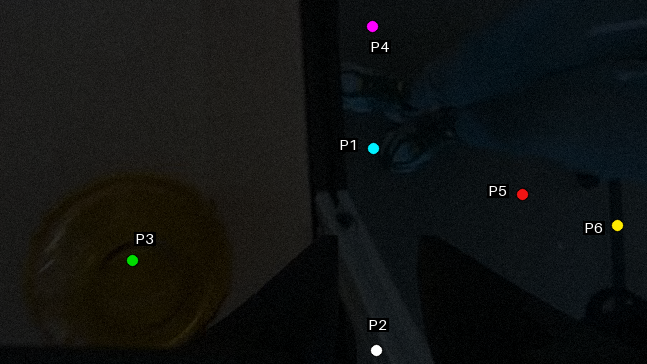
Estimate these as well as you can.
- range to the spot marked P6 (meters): 1.61
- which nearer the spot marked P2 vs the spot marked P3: spot marked P3
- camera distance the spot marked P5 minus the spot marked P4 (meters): 0.23
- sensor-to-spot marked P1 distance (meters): 1.25
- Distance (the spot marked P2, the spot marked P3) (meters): 0.11
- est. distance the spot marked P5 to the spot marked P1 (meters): 0.57
